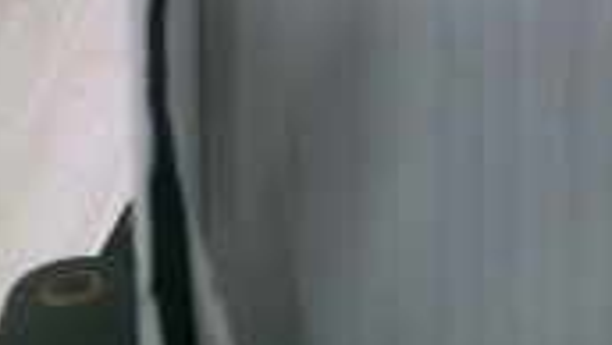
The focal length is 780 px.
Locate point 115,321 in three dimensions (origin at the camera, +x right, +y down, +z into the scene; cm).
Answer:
(-1.8, 1.4, 7.3)

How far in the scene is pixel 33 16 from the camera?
24.9cm

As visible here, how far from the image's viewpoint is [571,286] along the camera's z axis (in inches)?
2.37

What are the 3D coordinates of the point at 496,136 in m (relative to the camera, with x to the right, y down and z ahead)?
(0.015, -0.003, 0.059)

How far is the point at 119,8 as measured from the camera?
24.8 centimetres

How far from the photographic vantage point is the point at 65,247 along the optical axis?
259 millimetres

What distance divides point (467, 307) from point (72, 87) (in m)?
0.214

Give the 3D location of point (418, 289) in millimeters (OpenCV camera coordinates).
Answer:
(9, 9, 61)

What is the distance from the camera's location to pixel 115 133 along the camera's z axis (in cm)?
25.4

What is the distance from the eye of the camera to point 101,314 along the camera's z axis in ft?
0.245

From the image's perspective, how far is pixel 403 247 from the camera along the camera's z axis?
0.061 metres

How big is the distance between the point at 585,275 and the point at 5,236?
233mm

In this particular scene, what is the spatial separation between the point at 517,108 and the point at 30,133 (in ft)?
0.732

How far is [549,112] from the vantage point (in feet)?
0.190

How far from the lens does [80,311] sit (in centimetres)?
7.5

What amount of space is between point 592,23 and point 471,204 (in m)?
0.016
